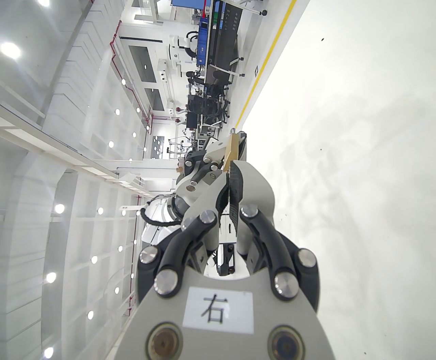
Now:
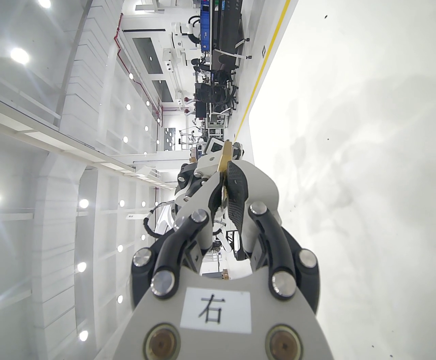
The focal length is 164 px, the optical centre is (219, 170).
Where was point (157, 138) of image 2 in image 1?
[144, 145]
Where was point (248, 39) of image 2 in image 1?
[242, 58]
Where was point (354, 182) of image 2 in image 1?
[345, 186]
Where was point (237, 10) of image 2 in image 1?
[234, 30]
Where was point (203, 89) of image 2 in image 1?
[196, 101]
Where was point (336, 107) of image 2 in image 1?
[327, 117]
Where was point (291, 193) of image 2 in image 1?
[281, 200]
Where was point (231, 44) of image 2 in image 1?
[225, 61]
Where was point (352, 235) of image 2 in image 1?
[342, 239]
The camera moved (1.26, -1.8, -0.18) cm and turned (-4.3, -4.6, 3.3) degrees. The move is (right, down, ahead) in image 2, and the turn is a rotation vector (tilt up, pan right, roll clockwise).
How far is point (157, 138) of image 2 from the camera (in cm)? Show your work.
In image 1: (144, 145)
Lens distortion: small
Corrected for the turn = (144, 145) rotated by (4.3, 4.6, -3.3) degrees = (157, 137)
Disparity in y = 137 - 138 = -1 px, too small to triangulate
Estimated depth ≈ 650.5 cm
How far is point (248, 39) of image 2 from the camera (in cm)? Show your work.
In image 1: (242, 58)
Lens distortion: small
Corrected for the turn = (242, 58) rotated by (4.3, 4.6, -3.3) degrees = (250, 36)
Disparity in y = 36 - 39 = -3 px, too small to triangulate
Estimated depth ≈ 275.9 cm
